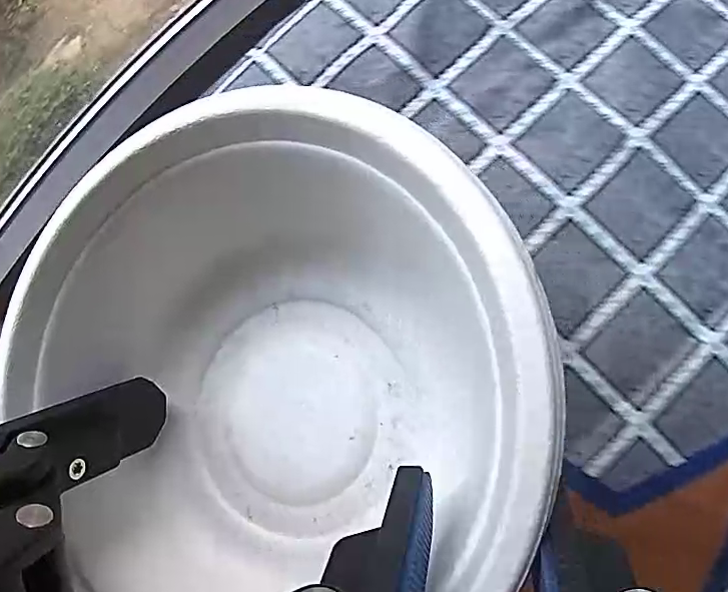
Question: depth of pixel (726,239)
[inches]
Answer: Roughly 8.1 in.

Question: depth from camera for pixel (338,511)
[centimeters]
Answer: Estimated at 14.1 cm.

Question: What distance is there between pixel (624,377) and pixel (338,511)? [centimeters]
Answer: About 12.2 cm apart.

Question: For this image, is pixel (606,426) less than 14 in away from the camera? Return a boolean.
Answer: True

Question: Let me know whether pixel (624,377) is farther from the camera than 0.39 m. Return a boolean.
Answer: False

